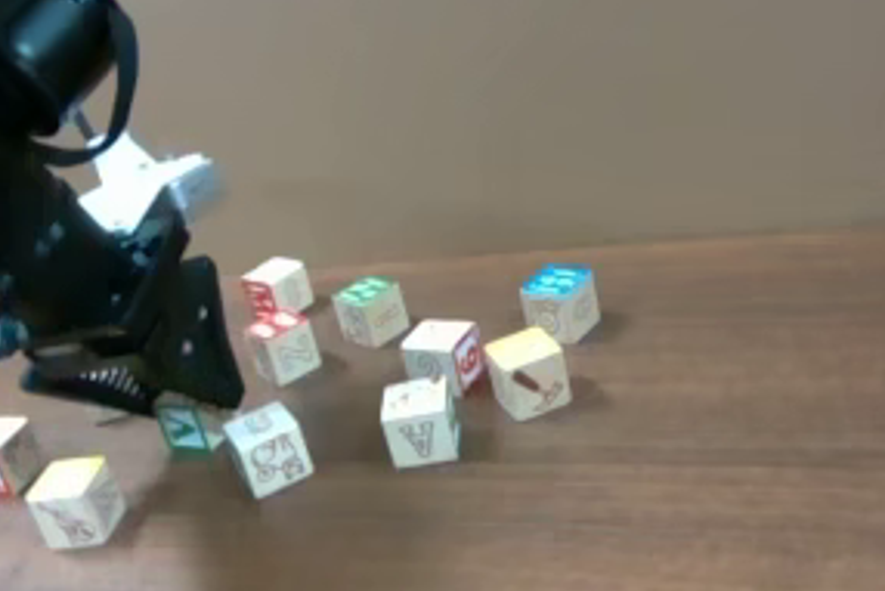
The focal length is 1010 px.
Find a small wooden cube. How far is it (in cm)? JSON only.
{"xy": [527, 354], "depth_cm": 47.1}
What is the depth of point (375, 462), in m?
0.47
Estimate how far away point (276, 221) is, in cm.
70.7
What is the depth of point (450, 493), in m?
0.43
